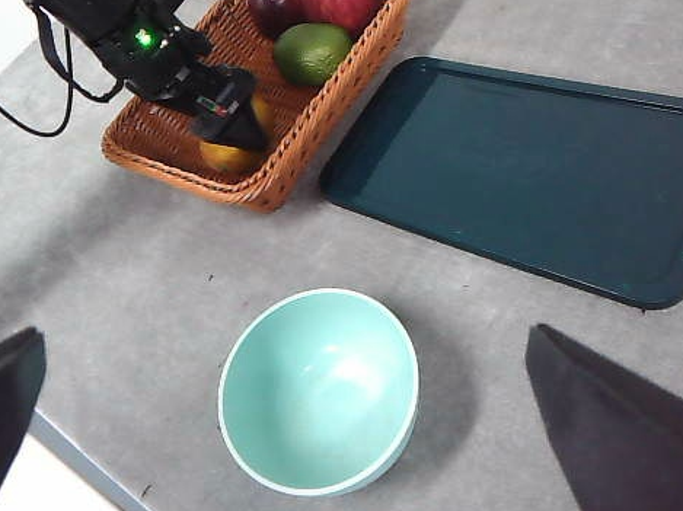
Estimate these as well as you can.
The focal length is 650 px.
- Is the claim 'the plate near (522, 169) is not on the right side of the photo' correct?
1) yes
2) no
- 2)
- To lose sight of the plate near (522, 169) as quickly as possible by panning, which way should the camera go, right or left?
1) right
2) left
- 2)
